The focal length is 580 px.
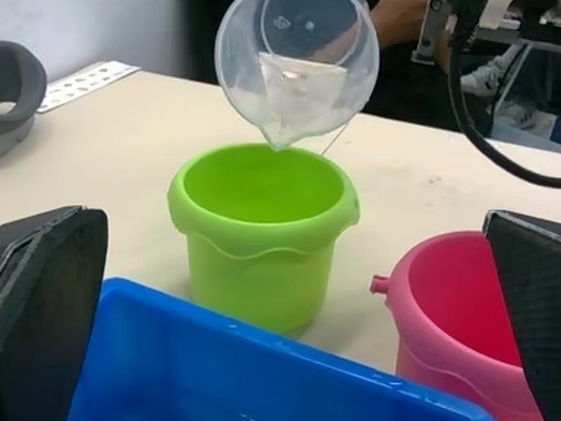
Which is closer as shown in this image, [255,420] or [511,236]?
[511,236]

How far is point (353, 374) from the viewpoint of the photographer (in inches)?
8.78

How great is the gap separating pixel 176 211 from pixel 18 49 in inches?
14.97

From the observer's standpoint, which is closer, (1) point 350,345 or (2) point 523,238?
(2) point 523,238

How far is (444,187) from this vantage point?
0.484 meters

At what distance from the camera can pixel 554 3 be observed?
274 millimetres

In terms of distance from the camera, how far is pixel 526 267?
87 mm

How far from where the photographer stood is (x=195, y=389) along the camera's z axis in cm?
26.4

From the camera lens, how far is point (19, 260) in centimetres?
7.1

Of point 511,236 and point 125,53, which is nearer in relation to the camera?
point 511,236

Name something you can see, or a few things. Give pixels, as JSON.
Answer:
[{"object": "cup", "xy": [298, 49]}]

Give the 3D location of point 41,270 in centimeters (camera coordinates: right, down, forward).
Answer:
(-2.9, 0.7, 7.0)

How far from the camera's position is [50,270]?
0.237 feet

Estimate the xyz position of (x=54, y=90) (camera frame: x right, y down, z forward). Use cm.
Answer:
(-27.2, -14.5, 68.6)

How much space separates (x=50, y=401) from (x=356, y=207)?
256mm

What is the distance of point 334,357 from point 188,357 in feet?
0.224

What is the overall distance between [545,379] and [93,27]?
2.567ft

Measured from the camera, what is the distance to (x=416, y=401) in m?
0.213
